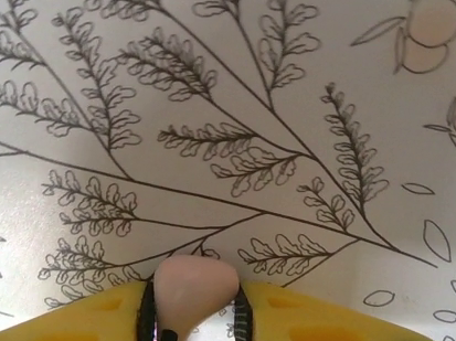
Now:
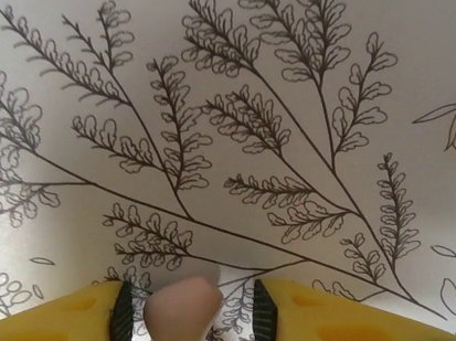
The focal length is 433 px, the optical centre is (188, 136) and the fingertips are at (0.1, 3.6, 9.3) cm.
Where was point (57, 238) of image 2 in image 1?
[3, 213]
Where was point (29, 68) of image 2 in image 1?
out of view
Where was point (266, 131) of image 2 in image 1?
[190, 75]
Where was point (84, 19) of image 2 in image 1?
out of view
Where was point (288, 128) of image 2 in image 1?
[213, 69]
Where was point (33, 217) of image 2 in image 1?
out of view
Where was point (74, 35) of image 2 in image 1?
out of view
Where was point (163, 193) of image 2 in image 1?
[97, 154]
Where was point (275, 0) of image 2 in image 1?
out of view
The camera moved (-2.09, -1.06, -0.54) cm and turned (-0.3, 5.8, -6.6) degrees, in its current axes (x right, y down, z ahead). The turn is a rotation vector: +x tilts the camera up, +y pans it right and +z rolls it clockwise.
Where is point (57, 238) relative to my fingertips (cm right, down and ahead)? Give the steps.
Match in image 1: (3, 213)
Lens distortion: small
Corrected for the turn = (3, 213) rotated by (0.3, -5.8, 6.6) degrees = (-59, 189)
Shift in x = -59 - 57 = -116 px
Pixels from centre = -59 - 188 = -247 px
Depth = (focal length * move right - pixels from centre * move ahead) / shift = (433 * (-2.09) - (-247) * (-0.54)) / (-116) = (-904.97 - 133.38) / (-116) = -1038.35 / (-116) = 9.0 cm
Right of the camera = (x - centre x) * depth / focal length = (57 - 188) * 9.0 / 433 = -2.7 cm
Down from the camera = (y - centre y) * depth / focal length = (238 - 136) * 9.0 / 433 = 2.1 cm
From the fingertips = (right, down, depth) - fingertips = (-2.7, 2.1, 9.0) - (0.1, 3.6, 9.3) = (-2.8, -1.5, -0.3) cm
Would the fingertips close on that exact spot? maybe
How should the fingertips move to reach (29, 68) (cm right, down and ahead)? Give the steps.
Match in image 1: out of view, so can't triangulate
Estimated depth ~ 7.6 cm
Right of the camera = (x - centre x) * depth / focal length = (29 - 188) * 7.6 / 433 = -2.8 cm
Down from the camera = (y - centre y) * depth / focal length = (68 - 136) * 7.6 / 433 = -1.2 cm
From the fingertips = (right, down, depth) - fingertips = (-2.8, -1.2, 7.6) - (0.1, 3.6, 9.3) = (-2.9, -4.8, -1.7) cm
Would the fingertips close on that exact spot? no
